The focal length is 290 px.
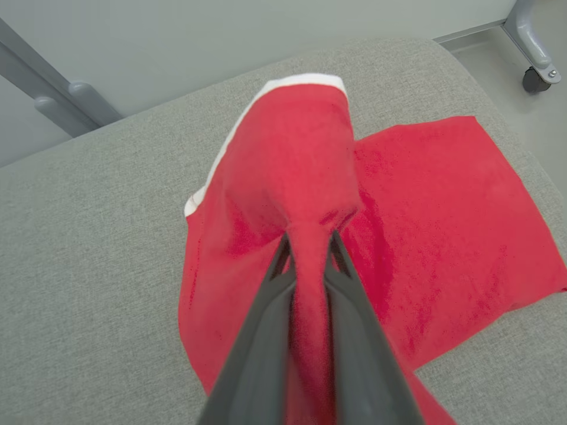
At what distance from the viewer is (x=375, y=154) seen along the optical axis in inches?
9.21

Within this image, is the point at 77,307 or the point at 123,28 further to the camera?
the point at 123,28

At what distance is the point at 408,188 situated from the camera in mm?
221

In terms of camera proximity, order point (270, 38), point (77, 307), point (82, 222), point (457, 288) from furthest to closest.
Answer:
1. point (270, 38)
2. point (82, 222)
3. point (77, 307)
4. point (457, 288)

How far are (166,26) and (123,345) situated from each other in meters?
0.482

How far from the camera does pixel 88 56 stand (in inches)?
19.19

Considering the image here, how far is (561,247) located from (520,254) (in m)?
0.054

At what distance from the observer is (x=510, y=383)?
0.196 metres

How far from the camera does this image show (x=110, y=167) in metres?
0.293

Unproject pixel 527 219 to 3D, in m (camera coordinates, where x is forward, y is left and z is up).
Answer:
(0.214, -0.190, -0.006)

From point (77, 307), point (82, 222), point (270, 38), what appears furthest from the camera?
point (270, 38)

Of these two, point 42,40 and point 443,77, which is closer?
point 443,77

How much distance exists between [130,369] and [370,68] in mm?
354

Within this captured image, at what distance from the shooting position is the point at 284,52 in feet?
1.901

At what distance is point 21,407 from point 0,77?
0.516 metres

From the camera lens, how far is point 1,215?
11.32 inches

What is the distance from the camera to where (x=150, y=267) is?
0.244 meters

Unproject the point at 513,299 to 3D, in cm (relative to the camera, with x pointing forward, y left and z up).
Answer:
(19.7, -16.4, -6.2)

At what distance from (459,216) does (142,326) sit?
0.839ft

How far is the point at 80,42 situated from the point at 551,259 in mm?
657

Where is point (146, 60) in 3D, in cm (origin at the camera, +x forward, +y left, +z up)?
(52.1, 24.1, 26.9)

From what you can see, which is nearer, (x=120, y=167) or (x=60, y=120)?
(x=120, y=167)

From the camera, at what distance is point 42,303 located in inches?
9.60
